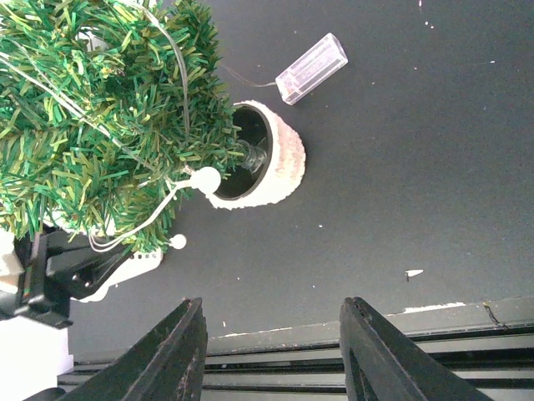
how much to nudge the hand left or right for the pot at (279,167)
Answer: Right by 0.008 meters.
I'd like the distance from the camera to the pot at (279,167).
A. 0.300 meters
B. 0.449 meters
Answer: A.
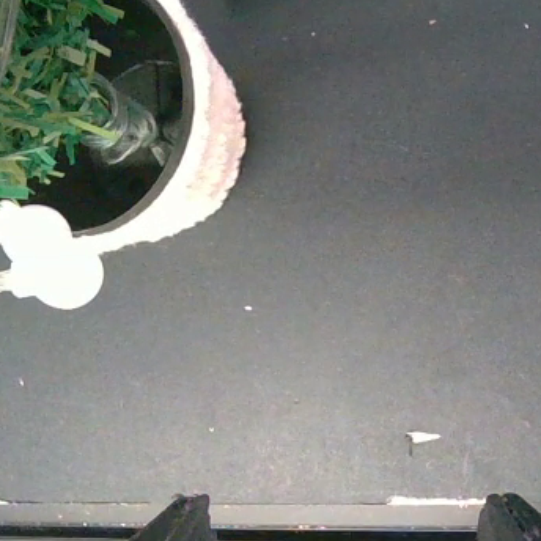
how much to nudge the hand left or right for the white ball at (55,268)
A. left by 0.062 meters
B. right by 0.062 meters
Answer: A.
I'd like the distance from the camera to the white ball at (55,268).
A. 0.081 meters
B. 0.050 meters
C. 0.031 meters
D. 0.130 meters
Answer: D.
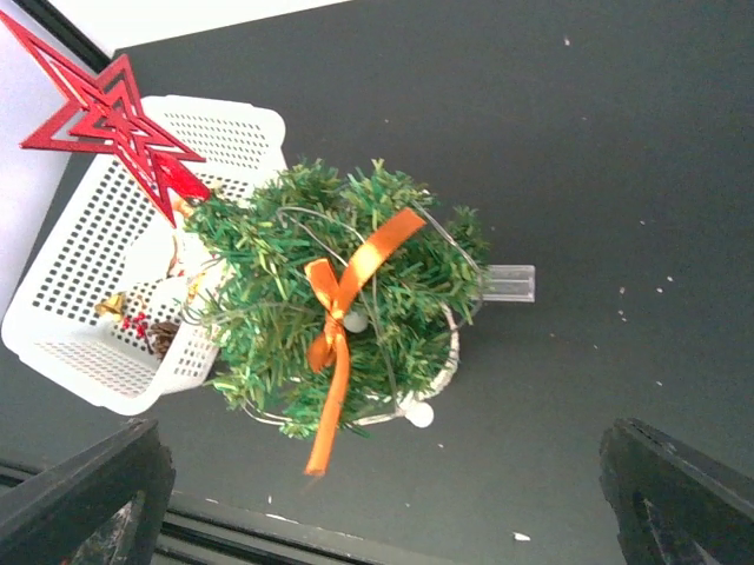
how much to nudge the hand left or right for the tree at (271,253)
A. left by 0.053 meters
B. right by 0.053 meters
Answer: A.
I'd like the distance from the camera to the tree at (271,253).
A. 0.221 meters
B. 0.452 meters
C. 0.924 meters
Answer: A.
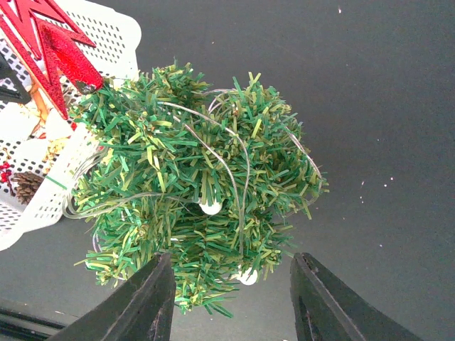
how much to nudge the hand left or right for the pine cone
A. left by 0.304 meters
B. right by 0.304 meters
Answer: A.
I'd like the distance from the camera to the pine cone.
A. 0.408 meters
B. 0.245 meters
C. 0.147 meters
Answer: A.
